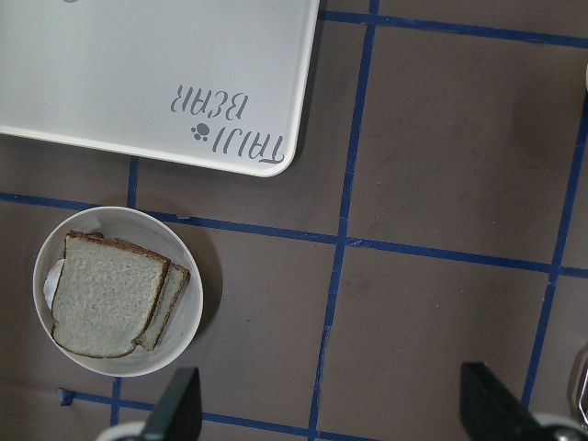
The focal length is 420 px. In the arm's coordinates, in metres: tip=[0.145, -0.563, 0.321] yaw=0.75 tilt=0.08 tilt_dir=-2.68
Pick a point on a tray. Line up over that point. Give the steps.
Tray: pixel (186, 82)
Where the gripper would land: (329, 251)
Offset right in the image ≈ -0.154 m
Offset up in the image ≈ 0.191 m
Image right, in the arm's axes = (cos(yaw), sin(yaw)) = (cos(0.75), sin(0.75)) = (0.732, 0.682)
Image up, in the arm's axes = (-sin(yaw), cos(yaw)) = (-0.682, 0.732)
Move = offset right * image right + offset up * image up = -0.154 * (0.732, 0.682) + 0.191 * (-0.682, 0.732) = (-0.243, 0.035) m
Goal = tip + move = (0.145, -0.563) + (-0.243, 0.035) = (-0.098, -0.528) m
Distance to move = sqrt((-0.243)^2 + 0.035^2) = 0.246 m
Lined up before moving (within 0.02 m)? 0.246 >= 0.02, so no
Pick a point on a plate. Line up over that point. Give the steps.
Plate: pixel (121, 222)
Where the gripper would land: (329, 251)
Offset right in the image ≈ -0.236 m
Offset up in the image ≈ 0.037 m
Image right, in the arm's axes = (cos(yaw), sin(yaw)) = (cos(0.75), sin(0.75)) = (0.732, 0.682)
Image up, in the arm's axes = (-sin(yaw), cos(yaw)) = (-0.682, 0.732)
Move = offset right * image right + offset up * image up = -0.236 * (0.732, 0.682) + 0.037 * (-0.682, 0.732) = (-0.198, -0.134) m
Goal = tip + move = (0.145, -0.563) + (-0.198, -0.134) = (-0.053, -0.697) m
Distance to move = sqrt((-0.198)^2 + (-0.134)^2) = 0.239 m
Lined up before moving (within 0.02 m)? 0.239 >= 0.02, so no
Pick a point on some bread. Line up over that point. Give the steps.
Bread: pixel (111, 277)
Where the gripper would land: (329, 251)
Offset right in the image ≈ -0.239 m
Offset up in the image ≈ -0.022 m
Image right, in the arm's axes = (cos(yaw), sin(yaw)) = (cos(0.75), sin(0.75)) = (0.732, 0.682)
Image up, in the arm's axes = (-sin(yaw), cos(yaw)) = (-0.682, 0.732)
Move = offset right * image right + offset up * image up = -0.239 * (0.732, 0.682) + (-0.022) * (-0.682, 0.732) = (-0.160, -0.179) m
Goal = tip + move = (0.145, -0.563) + (-0.160, -0.179) = (-0.015, -0.742) m
Distance to move = sqrt((-0.160)^2 + (-0.179)^2) = 0.240 m
Lined up before moving (within 0.02 m)? 0.240 >= 0.02, so no
